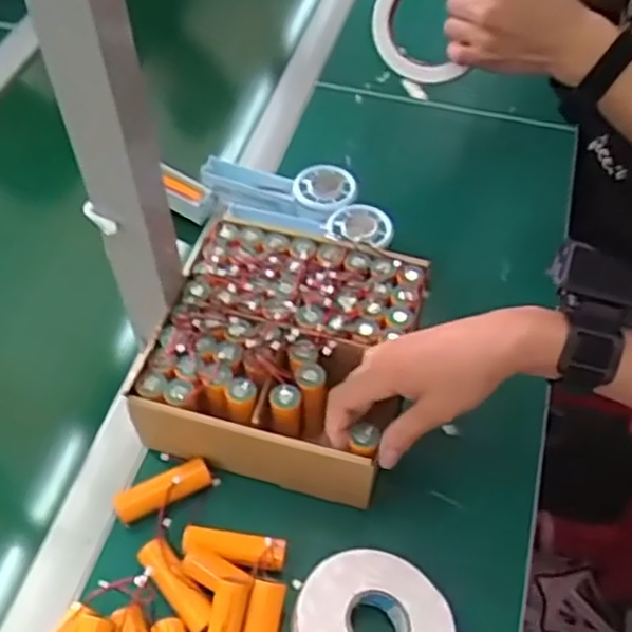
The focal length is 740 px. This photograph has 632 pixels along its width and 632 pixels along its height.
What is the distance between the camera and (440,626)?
0.47 metres

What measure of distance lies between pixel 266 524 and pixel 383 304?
18.9cm

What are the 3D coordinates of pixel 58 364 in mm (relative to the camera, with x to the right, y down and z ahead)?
(-585, 111, 1656)

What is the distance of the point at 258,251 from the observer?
0.60 m

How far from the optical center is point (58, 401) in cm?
169.8

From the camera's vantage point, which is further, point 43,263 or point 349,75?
point 43,263

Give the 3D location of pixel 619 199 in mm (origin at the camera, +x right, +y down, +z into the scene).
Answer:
(308, -117, 768)

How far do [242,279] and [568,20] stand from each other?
337 millimetres

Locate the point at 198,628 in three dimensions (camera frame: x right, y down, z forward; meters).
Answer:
(-0.078, 0.206, 0.471)

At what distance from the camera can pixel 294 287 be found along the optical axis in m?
0.58

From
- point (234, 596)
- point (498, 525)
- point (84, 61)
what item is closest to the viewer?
point (84, 61)

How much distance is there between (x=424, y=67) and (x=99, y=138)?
1.136 ft

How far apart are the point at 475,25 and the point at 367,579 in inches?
18.14

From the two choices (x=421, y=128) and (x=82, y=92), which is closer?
(x=82, y=92)

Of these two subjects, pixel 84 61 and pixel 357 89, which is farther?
pixel 357 89

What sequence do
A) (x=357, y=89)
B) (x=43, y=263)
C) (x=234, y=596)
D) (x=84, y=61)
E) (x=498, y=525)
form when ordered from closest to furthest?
(x=84, y=61)
(x=234, y=596)
(x=498, y=525)
(x=357, y=89)
(x=43, y=263)

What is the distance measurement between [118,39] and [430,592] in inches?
15.31

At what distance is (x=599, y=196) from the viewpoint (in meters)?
0.78

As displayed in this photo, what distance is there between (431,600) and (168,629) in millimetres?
175

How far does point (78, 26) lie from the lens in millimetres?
390

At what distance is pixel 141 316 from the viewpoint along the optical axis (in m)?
0.57

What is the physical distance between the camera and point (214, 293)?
0.57 metres

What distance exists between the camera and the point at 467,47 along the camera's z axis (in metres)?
0.66
